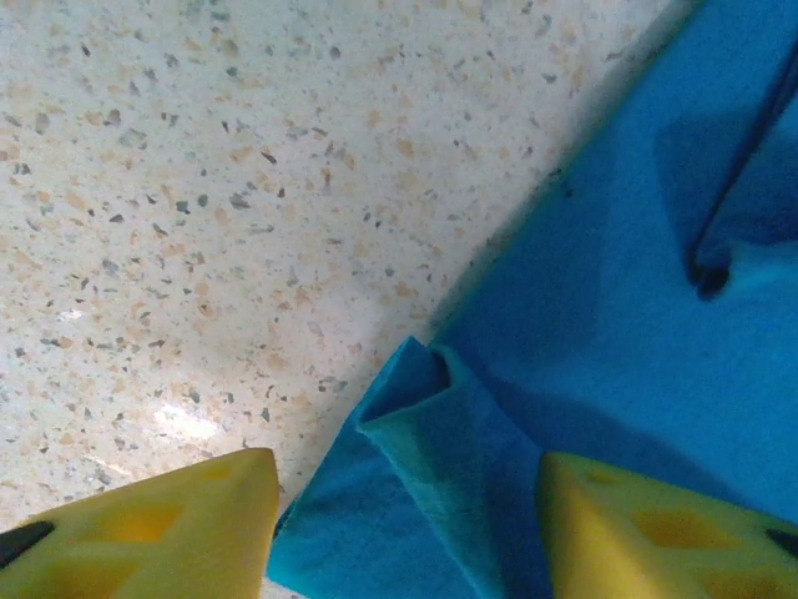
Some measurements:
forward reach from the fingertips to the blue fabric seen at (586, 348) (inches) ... 1.1
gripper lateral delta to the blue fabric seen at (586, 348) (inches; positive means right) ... 1.6
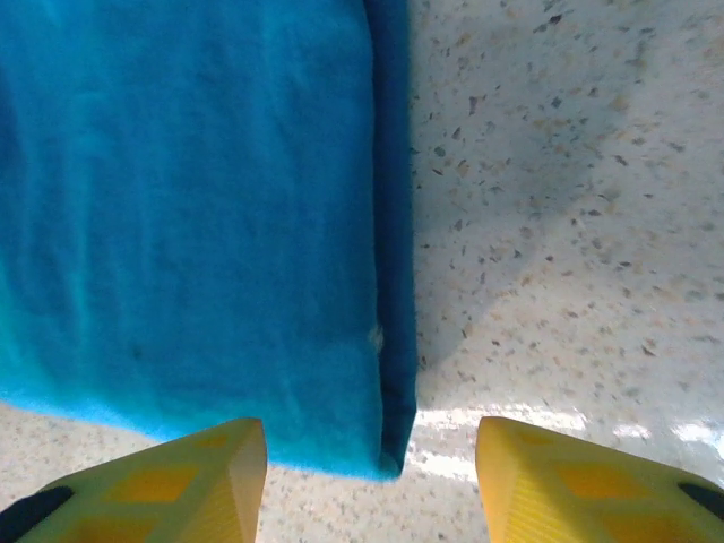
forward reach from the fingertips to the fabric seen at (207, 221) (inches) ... 2.1
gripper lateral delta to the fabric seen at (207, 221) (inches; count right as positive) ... -1.9
